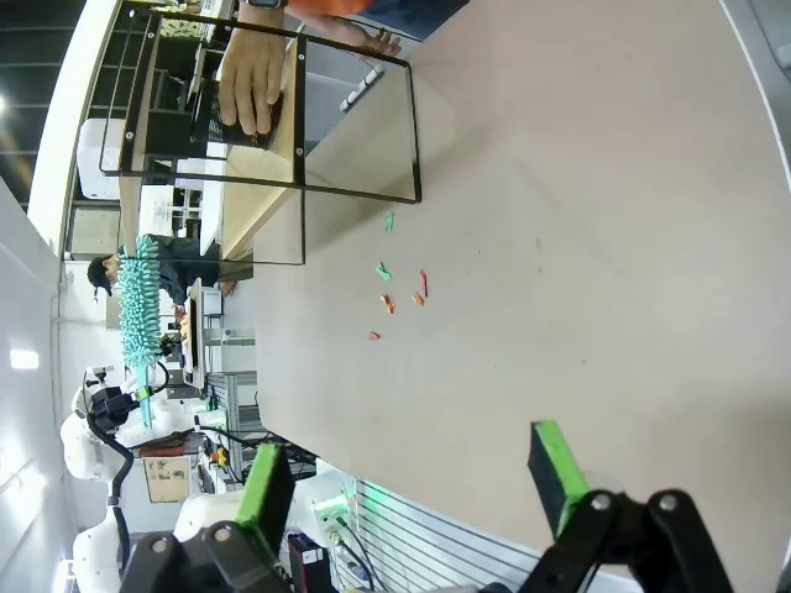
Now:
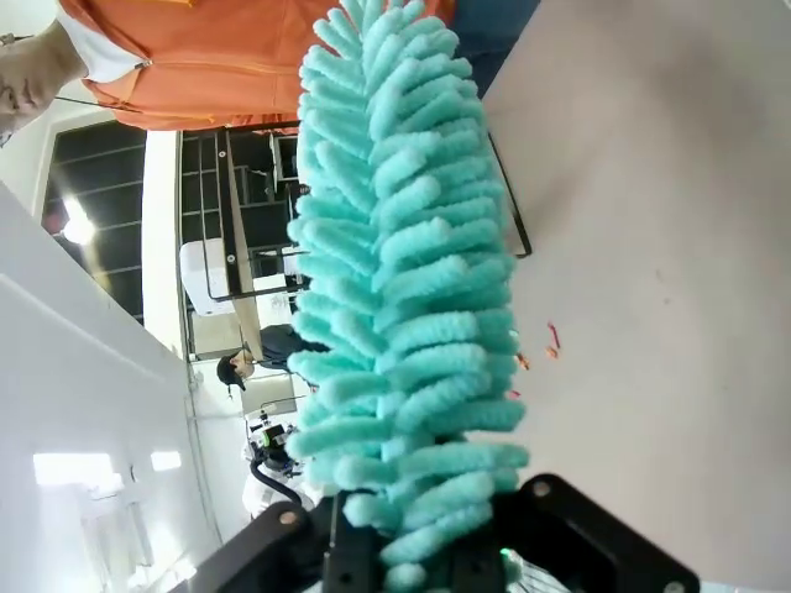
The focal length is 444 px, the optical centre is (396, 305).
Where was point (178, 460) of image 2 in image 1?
[36, 361]
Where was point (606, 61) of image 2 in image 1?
[545, 38]
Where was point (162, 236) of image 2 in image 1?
[65, 125]
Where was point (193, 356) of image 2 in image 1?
[68, 254]
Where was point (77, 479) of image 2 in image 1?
out of view
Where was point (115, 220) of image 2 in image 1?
[25, 99]
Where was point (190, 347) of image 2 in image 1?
[67, 245]
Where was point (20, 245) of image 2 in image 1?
out of view
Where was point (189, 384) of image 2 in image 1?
[59, 283]
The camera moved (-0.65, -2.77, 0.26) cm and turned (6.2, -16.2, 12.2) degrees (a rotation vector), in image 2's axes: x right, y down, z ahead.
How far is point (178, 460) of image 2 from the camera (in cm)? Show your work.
Same point in image 1: (36, 361)
Lens distortion: too large to triangulate
Depth ≈ 478.2 cm
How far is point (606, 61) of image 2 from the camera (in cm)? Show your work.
Same point in image 1: (545, 38)
Lens distortion: too large to triangulate
Depth ≈ 32.8 cm
